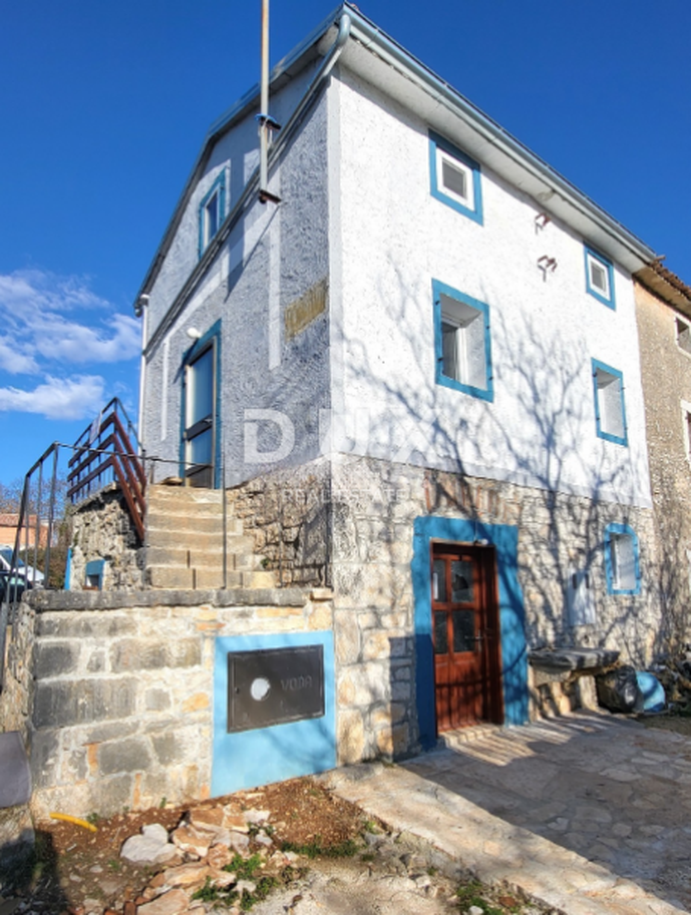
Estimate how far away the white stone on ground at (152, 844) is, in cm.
341.4
